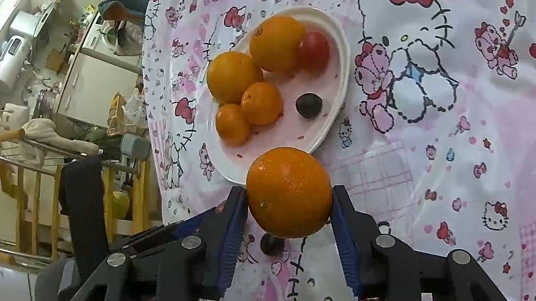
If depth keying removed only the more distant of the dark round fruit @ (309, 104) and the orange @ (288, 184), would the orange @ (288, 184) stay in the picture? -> yes
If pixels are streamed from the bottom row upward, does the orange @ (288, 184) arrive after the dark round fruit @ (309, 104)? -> no
